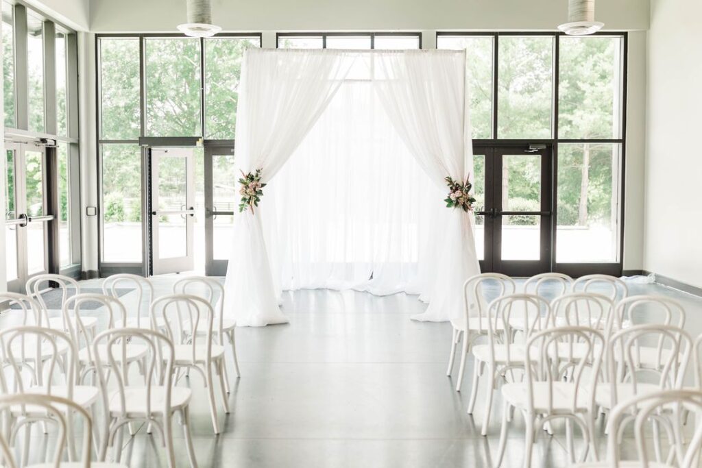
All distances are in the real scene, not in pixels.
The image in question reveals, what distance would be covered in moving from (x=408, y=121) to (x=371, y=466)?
5067 mm

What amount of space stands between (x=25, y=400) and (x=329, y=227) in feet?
24.1

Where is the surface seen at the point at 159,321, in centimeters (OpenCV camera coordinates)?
(-162, 74, 557)

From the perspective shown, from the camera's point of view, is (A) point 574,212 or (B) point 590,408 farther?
(A) point 574,212

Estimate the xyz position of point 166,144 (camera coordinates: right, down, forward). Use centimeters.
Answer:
(-286, -138, 1023)

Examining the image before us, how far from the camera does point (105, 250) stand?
34.5 feet

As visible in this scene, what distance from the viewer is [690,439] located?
381 cm

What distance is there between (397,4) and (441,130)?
333 centimetres

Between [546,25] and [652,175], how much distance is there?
9.26ft

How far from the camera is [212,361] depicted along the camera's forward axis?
13.7 ft

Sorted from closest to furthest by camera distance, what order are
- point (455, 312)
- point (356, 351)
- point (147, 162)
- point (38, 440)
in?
point (38, 440), point (356, 351), point (455, 312), point (147, 162)

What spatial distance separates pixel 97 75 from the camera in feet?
33.6

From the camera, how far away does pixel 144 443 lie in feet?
12.3

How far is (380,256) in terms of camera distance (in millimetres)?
9203

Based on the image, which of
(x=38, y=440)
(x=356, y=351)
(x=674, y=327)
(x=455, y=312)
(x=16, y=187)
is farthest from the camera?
(x=16, y=187)

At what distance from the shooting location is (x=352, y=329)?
22.3 feet

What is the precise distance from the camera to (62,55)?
9.84 metres

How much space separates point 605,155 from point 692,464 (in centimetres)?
893

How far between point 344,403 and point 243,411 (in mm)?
677

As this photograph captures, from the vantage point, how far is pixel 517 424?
13.4ft

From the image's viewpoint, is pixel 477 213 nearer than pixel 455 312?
No

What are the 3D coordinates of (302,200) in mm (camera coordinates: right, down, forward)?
(-675, -469, 9227)

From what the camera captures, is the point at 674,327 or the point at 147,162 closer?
the point at 674,327
